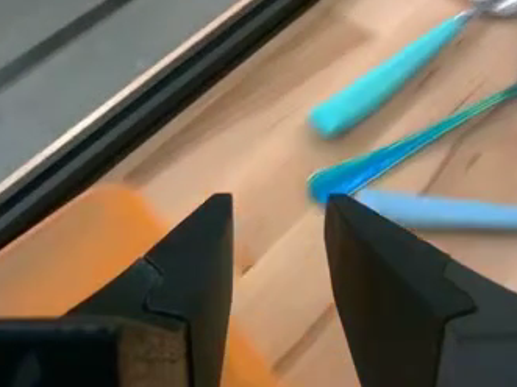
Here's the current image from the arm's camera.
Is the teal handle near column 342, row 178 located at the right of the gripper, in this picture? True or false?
True
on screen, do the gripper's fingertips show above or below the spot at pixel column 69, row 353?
Above
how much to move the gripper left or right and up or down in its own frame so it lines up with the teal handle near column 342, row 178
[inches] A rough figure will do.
Right 2 inches, then down 2 inches
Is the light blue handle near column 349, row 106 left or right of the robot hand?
Right
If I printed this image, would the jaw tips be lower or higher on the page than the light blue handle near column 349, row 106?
Lower
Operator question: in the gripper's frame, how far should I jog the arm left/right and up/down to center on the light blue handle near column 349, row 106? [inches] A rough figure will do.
Right 2 inches, then down 1 inch
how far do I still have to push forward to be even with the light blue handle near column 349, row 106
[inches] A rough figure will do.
Approximately 6 inches
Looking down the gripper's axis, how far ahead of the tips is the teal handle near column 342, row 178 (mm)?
Approximately 138 millimetres
